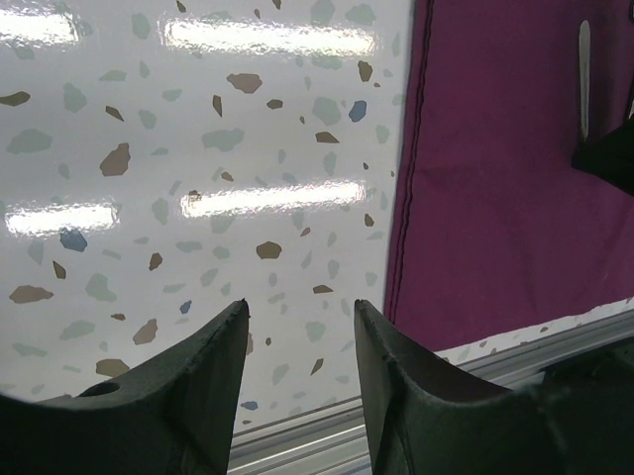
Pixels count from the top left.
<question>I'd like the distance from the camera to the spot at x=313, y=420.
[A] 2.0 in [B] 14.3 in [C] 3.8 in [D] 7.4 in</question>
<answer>B</answer>
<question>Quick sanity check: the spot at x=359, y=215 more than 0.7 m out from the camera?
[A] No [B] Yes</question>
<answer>A</answer>
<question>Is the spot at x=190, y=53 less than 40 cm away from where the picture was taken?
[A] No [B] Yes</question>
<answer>B</answer>
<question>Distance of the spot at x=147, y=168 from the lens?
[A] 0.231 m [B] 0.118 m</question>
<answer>A</answer>
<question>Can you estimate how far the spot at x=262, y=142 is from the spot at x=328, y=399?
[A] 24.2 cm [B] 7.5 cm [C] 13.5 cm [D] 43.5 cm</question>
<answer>A</answer>
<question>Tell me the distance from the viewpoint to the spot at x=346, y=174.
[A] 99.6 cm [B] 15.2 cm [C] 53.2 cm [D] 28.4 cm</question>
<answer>D</answer>
